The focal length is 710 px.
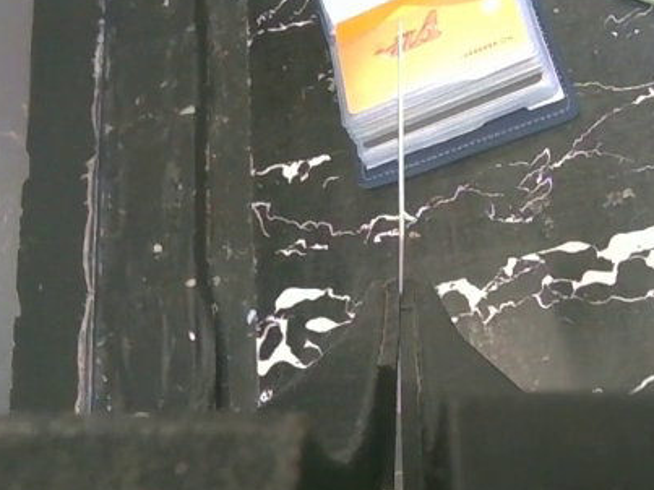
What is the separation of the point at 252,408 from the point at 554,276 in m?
0.15

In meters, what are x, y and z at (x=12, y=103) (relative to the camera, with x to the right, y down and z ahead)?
(-0.193, -0.089, 0.455)

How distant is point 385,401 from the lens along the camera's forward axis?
8.4 cm

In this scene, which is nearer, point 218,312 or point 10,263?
point 218,312

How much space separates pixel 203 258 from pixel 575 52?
21.0cm

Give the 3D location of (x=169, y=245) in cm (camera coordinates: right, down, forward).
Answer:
(-8.2, 0.0, 38.5)

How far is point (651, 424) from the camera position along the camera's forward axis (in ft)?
0.10

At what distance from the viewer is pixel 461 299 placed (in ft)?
0.99

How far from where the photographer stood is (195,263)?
0.38 metres

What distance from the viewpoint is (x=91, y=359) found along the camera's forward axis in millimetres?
390

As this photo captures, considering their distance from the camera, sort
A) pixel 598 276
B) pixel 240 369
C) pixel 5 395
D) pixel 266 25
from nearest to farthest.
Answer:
pixel 598 276, pixel 240 369, pixel 266 25, pixel 5 395

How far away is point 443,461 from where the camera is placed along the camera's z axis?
42 millimetres

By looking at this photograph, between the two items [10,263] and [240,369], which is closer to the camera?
[240,369]

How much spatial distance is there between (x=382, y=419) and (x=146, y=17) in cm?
39.5

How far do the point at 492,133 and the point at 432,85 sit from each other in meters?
0.03

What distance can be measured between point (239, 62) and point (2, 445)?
0.37 meters

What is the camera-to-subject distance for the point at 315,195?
0.35 m

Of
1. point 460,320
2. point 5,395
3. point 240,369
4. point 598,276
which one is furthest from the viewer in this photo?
point 5,395

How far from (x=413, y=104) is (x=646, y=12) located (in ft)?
0.36

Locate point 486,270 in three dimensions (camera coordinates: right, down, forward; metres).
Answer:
(0.069, 0.011, 0.301)

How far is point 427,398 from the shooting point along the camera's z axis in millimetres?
80

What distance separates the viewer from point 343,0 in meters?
0.34

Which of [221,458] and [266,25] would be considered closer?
[221,458]
